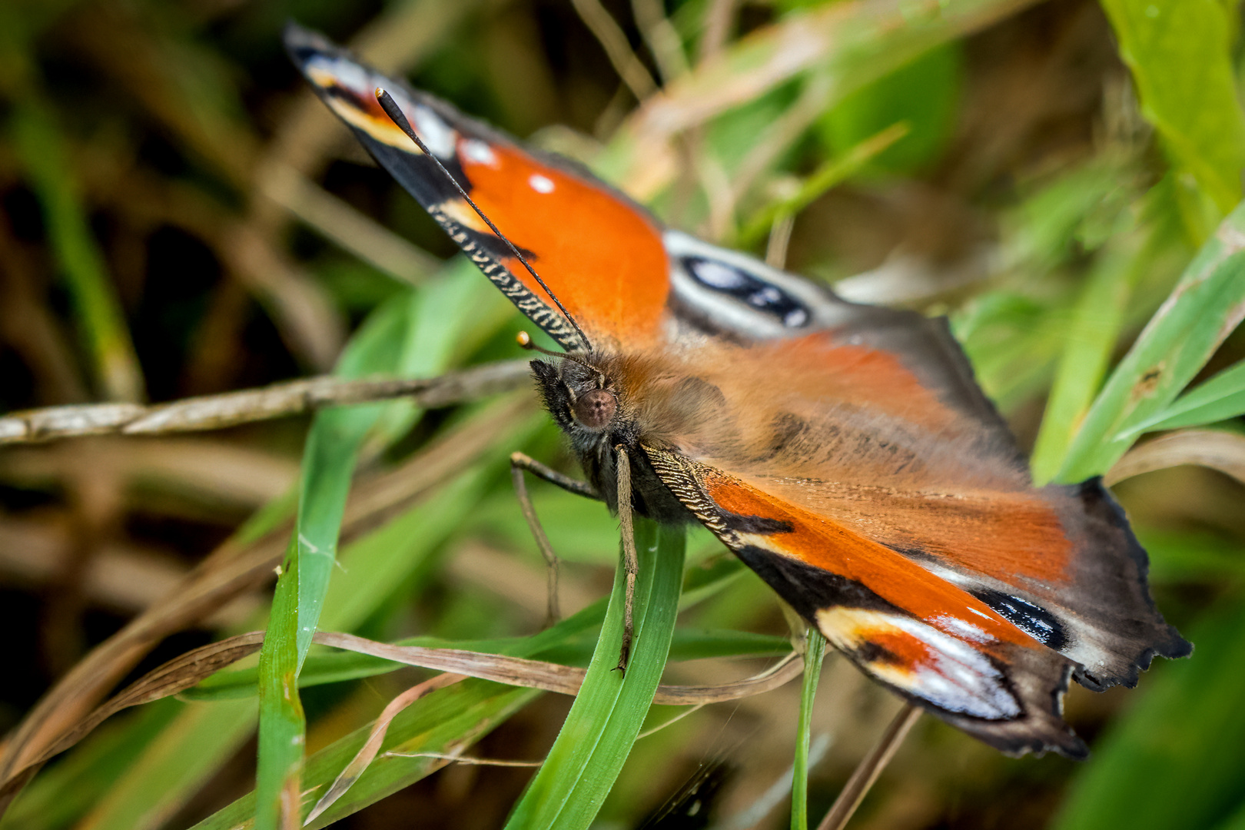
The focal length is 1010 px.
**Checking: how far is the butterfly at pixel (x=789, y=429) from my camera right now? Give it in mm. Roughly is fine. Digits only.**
43

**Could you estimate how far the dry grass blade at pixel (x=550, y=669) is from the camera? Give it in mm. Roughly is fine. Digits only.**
36

